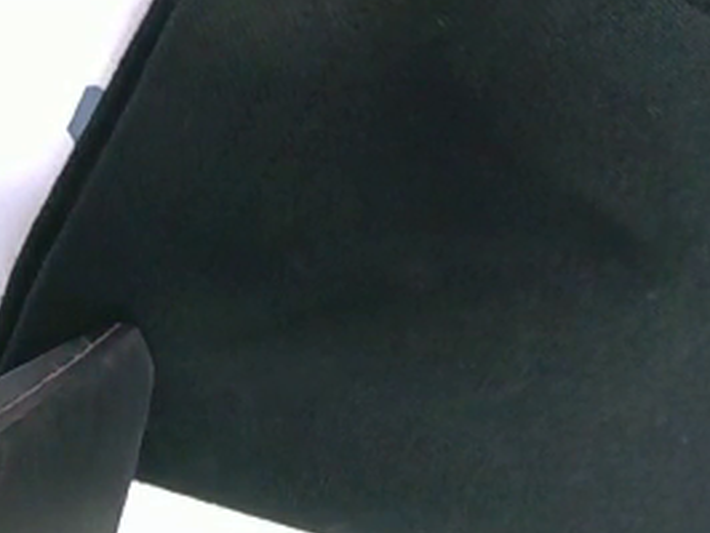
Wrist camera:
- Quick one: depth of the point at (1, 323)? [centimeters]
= 15.4
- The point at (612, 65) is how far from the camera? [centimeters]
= 14.7
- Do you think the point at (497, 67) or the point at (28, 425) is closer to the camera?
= point at (28, 425)
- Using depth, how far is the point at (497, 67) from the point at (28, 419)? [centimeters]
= 7.6
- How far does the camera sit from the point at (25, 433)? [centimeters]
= 11.5
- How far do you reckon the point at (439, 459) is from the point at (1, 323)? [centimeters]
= 7.1
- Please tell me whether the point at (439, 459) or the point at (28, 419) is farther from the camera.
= point at (439, 459)
